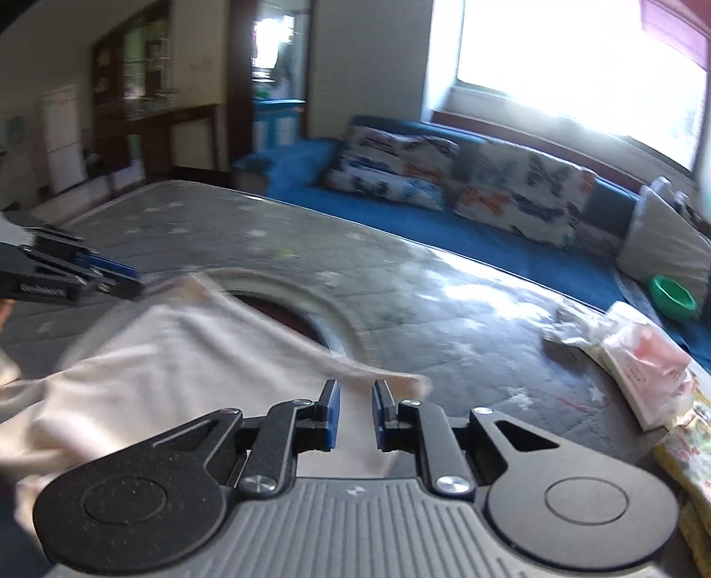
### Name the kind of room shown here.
A living room

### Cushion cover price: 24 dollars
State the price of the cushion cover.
The cushion cover costs 24 dollars.

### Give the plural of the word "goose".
Geese

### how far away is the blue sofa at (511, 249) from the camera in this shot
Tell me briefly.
Approximately 126 cm.

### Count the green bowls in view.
There is one green bowl.

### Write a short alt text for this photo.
Robot grippers and beige cloth on a table

